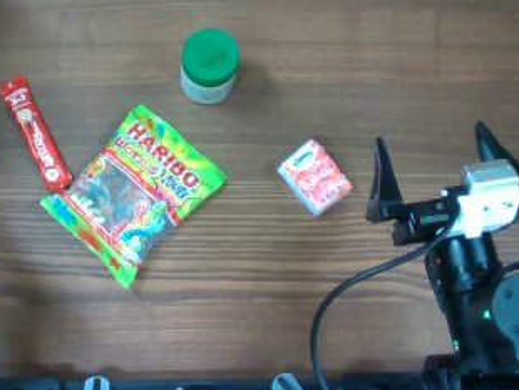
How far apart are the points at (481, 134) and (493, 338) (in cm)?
21.1
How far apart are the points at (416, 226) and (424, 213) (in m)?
0.014
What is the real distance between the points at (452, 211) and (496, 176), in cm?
9.0
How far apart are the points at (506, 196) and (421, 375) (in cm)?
18.4
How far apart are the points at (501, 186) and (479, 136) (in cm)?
5.5
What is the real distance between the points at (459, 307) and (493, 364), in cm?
6.1
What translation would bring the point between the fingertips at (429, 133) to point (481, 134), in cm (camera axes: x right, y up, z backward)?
4.8, -0.2, 0.4
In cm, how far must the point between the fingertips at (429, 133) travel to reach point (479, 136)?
4.9
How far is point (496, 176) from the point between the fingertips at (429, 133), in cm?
7.6
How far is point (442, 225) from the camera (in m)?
0.677
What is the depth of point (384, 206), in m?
0.684
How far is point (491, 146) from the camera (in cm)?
71.6
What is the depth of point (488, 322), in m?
0.596
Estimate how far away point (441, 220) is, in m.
0.677
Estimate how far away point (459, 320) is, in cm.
66.3
